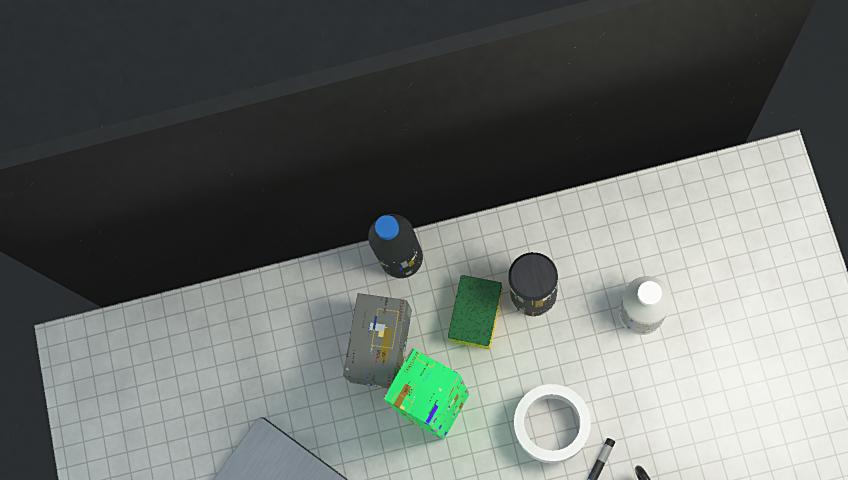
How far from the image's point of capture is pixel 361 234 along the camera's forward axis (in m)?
2.145

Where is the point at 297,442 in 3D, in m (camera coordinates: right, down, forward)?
(-0.177, 0.283, 1.730)

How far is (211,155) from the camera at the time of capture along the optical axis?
1.624m

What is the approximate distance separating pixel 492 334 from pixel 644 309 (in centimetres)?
22.4

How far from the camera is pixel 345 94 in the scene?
1534 mm

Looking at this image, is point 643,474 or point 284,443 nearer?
point 643,474

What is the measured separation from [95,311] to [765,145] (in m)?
1.004

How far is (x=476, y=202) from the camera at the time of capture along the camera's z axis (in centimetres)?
212.3

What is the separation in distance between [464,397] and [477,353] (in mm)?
78

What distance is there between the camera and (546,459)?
1.656 metres

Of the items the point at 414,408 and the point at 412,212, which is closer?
the point at 414,408

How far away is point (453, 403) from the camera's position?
5.314 ft

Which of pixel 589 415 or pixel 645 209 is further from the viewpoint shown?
pixel 645 209

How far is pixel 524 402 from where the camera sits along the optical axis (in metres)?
1.677

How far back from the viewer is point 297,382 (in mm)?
1762

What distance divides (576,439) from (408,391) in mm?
266

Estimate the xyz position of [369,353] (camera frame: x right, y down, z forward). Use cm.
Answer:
(-7.4, 15.5, 168.6)
